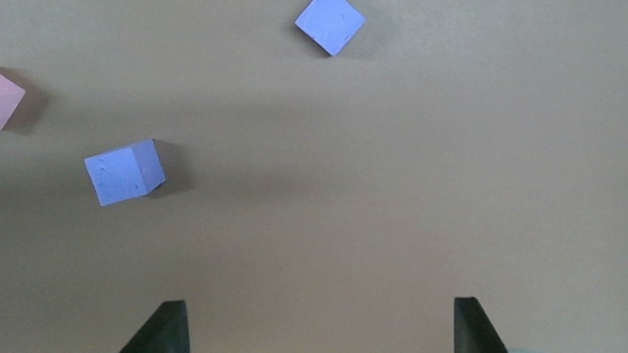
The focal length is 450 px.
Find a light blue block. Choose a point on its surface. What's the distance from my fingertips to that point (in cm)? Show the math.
Where the fingertips would meet: at (322, 304), depth ≈ 16.4 cm
Light blue block: at (330, 20), depth ≈ 52.8 cm
Forward = object depth - fingertip depth = 52.8 - 16.4 = 36.4 cm
Right of the fingertips ≈ -1.5 cm
Down from the fingertips ≈ -19.9 cm
Straight-line distance = √(forward² + right² + down²) = √(36.4² + (-1.5)² + (-19.9)²) = 41.5 cm
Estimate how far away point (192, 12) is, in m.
0.57
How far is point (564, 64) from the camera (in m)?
0.60
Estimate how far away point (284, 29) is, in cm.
57.8
